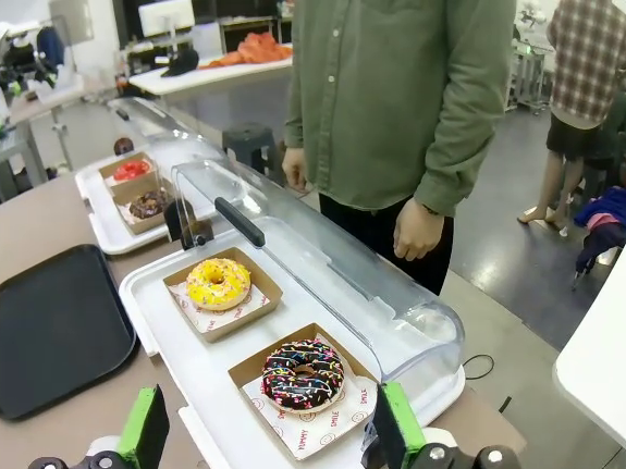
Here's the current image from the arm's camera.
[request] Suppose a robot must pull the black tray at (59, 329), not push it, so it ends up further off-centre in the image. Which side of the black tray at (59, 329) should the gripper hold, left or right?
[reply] left
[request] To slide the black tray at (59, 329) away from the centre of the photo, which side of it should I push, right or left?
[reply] right
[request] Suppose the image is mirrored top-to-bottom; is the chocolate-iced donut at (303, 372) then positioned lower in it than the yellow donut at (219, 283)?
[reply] no
